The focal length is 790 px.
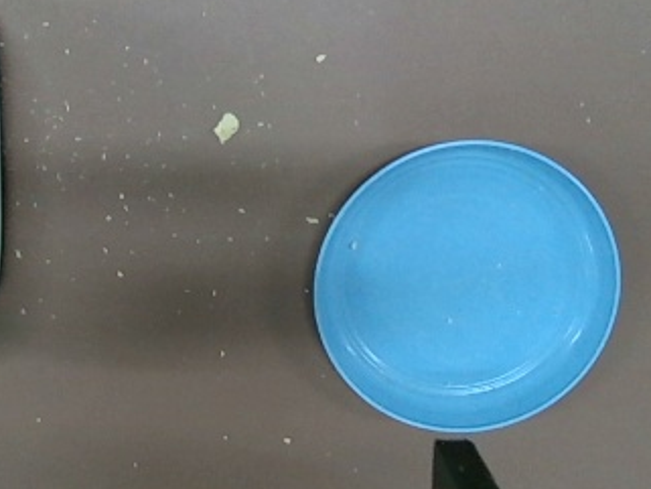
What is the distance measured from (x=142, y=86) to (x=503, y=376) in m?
0.314

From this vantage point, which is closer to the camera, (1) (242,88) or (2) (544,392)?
(1) (242,88)

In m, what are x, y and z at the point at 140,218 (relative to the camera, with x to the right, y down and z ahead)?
(-0.124, -0.018, 0.520)

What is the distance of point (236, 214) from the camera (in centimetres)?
52.4

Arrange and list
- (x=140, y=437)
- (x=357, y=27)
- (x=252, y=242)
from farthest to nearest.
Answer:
(x=140, y=437) > (x=252, y=242) > (x=357, y=27)

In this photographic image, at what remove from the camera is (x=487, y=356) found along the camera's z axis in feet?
1.839

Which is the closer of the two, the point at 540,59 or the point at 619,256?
the point at 540,59

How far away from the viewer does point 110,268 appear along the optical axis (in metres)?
0.528

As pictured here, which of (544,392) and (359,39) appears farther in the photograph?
(544,392)

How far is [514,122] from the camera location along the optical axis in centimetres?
52.1

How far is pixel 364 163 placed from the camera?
521mm

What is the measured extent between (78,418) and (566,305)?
34.6 cm

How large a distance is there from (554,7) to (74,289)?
367 mm

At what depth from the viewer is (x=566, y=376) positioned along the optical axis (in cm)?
55.4

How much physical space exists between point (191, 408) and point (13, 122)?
0.763 ft

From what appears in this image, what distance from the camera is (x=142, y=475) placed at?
22.58 inches

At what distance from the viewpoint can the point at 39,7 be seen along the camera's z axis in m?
0.475

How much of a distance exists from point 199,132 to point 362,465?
10.39 inches

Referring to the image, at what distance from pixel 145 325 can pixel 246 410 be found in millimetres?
94

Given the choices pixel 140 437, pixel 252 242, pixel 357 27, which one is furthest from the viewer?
pixel 140 437

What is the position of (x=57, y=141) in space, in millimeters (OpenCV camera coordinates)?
(-176, -68, 501)

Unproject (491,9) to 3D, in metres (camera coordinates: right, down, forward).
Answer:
(0.105, -0.150, 0.499)

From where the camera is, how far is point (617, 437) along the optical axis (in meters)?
0.590
